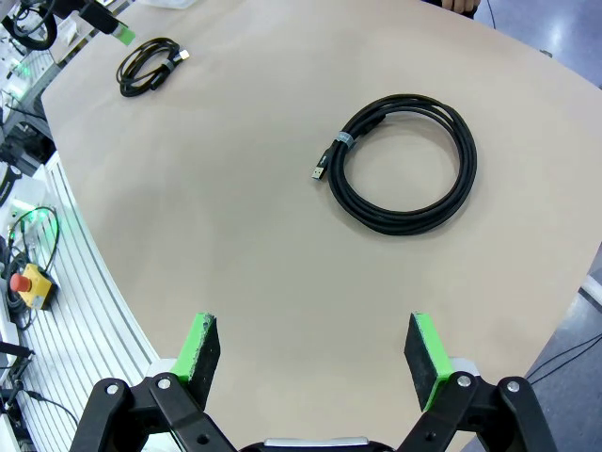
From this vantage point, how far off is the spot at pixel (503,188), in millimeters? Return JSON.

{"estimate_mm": 291}

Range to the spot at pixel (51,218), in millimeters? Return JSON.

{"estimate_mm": 711}

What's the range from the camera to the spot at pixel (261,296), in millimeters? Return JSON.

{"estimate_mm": 323}

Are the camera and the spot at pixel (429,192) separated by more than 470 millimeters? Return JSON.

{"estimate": false}

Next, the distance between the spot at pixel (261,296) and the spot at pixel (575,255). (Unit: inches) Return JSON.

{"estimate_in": 12.2}

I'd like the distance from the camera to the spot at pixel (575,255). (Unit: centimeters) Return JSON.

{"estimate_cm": 24.7}

